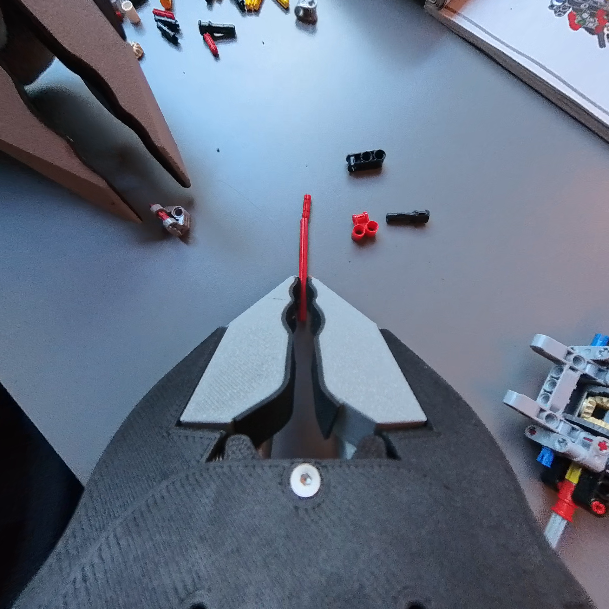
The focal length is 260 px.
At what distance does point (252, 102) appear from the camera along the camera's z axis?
0.173m

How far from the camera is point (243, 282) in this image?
156 mm

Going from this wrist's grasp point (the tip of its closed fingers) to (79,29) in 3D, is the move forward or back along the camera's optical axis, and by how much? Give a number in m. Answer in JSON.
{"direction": "back", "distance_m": 0.043}

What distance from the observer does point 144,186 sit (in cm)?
16.7

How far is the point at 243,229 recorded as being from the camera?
0.529ft

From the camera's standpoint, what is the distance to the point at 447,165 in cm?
16.2

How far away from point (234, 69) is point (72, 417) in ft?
0.806

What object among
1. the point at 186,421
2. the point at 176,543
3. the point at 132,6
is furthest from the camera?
the point at 132,6

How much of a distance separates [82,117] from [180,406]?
22.4 centimetres

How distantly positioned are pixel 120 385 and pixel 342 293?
0.142 m

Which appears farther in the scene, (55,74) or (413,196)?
(55,74)

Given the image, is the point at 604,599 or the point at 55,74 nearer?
the point at 604,599

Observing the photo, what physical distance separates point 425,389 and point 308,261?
0.339 feet

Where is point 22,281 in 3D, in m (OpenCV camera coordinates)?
(-0.177, -0.014, 0.161)

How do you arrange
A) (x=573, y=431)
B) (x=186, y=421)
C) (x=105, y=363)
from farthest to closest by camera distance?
1. (x=105, y=363)
2. (x=573, y=431)
3. (x=186, y=421)

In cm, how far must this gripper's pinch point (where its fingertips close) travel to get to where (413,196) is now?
8.8

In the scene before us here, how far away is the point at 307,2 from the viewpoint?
17.2cm

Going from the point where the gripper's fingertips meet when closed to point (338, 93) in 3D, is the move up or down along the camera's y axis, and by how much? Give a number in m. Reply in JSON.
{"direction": "up", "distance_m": 0.128}

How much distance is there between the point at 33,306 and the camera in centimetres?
15.8

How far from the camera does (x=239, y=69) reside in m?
0.177

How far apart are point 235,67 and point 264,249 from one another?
5.25 inches

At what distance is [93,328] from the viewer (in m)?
0.155

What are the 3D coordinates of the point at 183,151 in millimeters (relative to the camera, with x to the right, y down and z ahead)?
(-80, -101, 170)

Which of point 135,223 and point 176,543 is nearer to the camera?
point 176,543

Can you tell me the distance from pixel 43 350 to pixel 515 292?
0.930ft

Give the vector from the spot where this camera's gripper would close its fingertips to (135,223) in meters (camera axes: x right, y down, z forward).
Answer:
(-0.108, -0.038, 0.011)

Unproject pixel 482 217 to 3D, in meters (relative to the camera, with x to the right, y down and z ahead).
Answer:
(0.109, -0.054, 0.157)
